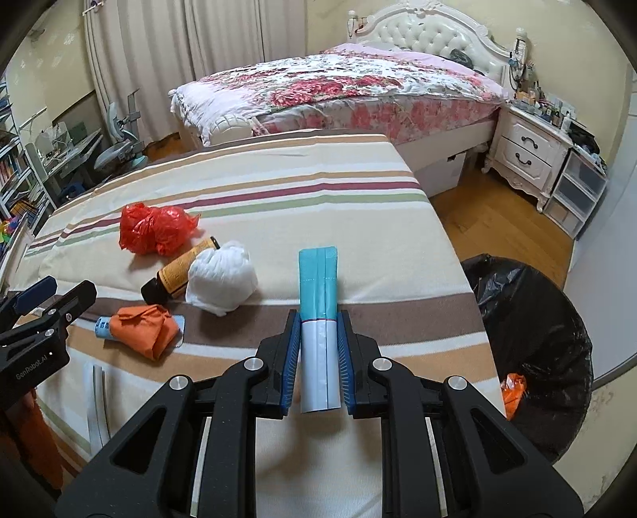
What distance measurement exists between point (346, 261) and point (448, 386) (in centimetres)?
11.9

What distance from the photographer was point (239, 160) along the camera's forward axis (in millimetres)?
284

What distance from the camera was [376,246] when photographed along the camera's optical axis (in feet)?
0.584

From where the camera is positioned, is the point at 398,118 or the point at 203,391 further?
the point at 398,118

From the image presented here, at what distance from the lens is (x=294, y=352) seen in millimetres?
93

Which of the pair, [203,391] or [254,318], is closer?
[203,391]

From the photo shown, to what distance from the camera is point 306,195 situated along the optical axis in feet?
0.732

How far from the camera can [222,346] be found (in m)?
0.138

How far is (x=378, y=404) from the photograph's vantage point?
0.204ft

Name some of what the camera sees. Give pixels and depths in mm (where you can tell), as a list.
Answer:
- black bag (530, 319)
- brown bottle (179, 271): 153 mm
- white wad (221, 279): 132 mm
- orange wrapper (141, 331): 126 mm
- red plastic bag (153, 229): 176 mm
- teal-and-white packet (319, 315): 119 mm

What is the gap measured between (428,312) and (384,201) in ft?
0.357

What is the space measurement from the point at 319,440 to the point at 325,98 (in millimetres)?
662

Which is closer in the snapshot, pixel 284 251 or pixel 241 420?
pixel 241 420

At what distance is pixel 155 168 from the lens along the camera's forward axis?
12.34 inches

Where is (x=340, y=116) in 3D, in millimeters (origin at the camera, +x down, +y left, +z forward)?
(-374, -56, 575)

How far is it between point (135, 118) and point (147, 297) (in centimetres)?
236.9

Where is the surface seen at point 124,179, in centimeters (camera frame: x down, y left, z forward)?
(-13.6, 34.2, 31.5)

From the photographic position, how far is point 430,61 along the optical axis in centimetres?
114.9
